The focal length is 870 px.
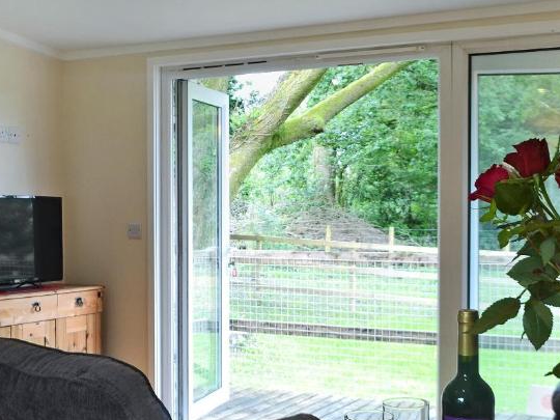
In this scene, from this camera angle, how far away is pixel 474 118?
4607mm

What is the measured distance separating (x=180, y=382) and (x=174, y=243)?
0.88 m

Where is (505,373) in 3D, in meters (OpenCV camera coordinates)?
(1.15, 0.85, 4.59)

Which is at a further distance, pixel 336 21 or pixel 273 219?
pixel 273 219

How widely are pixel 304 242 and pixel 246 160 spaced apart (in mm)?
988

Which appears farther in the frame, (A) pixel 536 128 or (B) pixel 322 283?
(B) pixel 322 283

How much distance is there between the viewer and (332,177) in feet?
26.1

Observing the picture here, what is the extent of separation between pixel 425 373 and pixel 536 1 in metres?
3.73

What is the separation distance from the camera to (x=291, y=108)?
8.01 m

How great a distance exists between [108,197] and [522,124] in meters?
2.52

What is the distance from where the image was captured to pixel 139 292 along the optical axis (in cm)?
537

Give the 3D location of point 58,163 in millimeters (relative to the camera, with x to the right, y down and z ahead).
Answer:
(-1454, -308, 5597)

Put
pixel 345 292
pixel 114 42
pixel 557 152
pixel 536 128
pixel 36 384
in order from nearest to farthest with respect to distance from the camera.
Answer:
pixel 557 152 → pixel 36 384 → pixel 536 128 → pixel 114 42 → pixel 345 292

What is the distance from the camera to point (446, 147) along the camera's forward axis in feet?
15.1

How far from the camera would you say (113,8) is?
461 centimetres

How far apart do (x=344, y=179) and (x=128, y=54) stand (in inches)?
118

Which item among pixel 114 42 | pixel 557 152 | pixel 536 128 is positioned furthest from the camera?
pixel 114 42

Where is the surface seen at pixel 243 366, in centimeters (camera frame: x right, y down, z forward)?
(-33, 138, 762)

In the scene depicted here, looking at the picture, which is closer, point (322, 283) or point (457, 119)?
point (457, 119)

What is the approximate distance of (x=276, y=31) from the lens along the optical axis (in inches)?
199

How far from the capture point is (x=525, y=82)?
4.54m

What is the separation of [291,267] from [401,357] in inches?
47.3

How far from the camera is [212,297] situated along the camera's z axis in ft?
18.9
